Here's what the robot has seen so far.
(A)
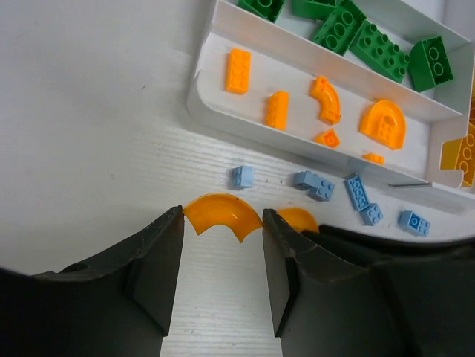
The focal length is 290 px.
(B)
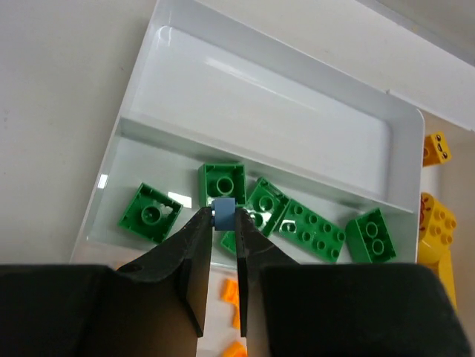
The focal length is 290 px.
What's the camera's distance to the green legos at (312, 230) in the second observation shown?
The camera is separated from the green legos at (312, 230) in the second observation shown by 24.7 centimeters.
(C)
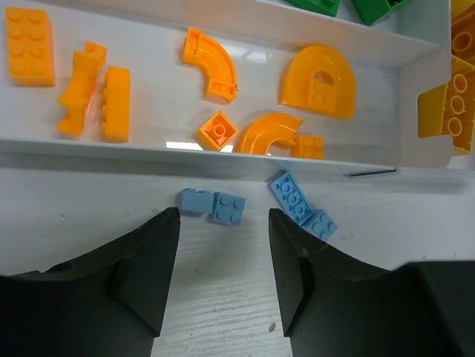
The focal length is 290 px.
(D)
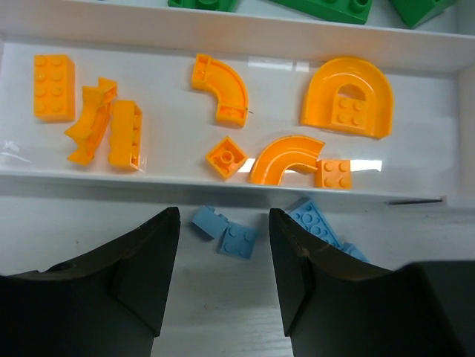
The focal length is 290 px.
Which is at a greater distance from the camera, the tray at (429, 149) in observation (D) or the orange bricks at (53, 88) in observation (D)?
Depth comparison of the tray at (429, 149) in observation (D) and the orange bricks at (53, 88) in observation (D): the farther is the tray.
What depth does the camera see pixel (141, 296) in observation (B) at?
The distance from the camera to pixel (141, 296) in observation (B) comes out to 4.5 centimeters.
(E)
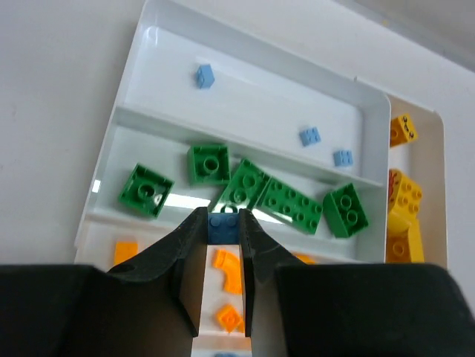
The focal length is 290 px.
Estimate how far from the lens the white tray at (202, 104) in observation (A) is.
The camera is separated from the white tray at (202, 104) in observation (A) by 19.0 centimeters.
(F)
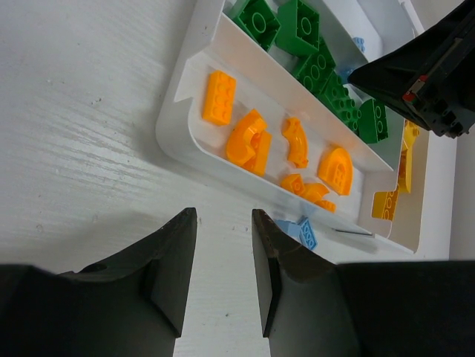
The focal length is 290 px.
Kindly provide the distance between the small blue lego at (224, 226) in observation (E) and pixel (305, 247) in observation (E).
The direct distance between the small blue lego at (224, 226) in observation (E) and pixel (305, 247) in observation (E) works out to 16.5 centimeters.
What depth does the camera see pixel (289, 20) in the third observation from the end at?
Looking through the camera, pixel (289, 20) in the third observation from the end is about 13.5 centimeters away.
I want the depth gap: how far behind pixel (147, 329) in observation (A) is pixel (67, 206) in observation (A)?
The depth gap between pixel (147, 329) in observation (A) and the farther pixel (67, 206) in observation (A) is 10.4 centimeters.
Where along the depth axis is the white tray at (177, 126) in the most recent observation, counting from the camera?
Seen from the camera, the white tray at (177, 126) in the most recent observation lies at a depth of 14.9 centimeters.
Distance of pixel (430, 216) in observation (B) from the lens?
The depth of pixel (430, 216) in observation (B) is 26.6 centimeters.
